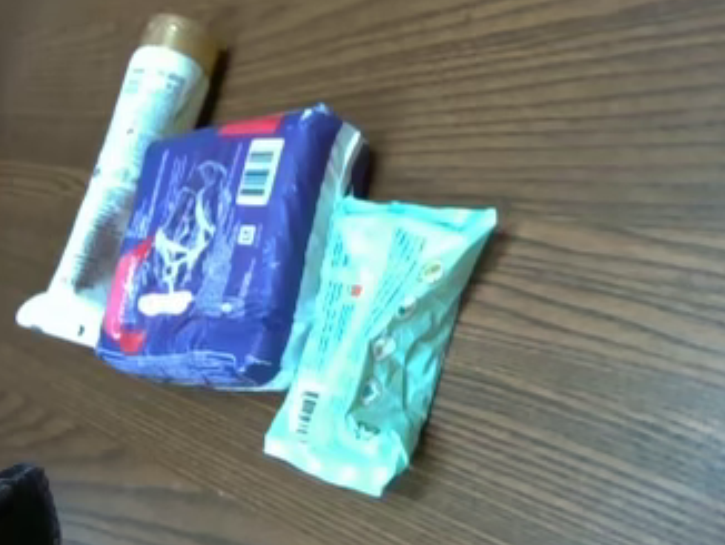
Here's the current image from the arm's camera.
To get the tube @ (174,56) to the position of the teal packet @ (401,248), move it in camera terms 13.2cm right, 11.1cm down and 11.1cm back.
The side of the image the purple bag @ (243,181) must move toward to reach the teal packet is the right.
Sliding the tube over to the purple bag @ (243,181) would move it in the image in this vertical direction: down.
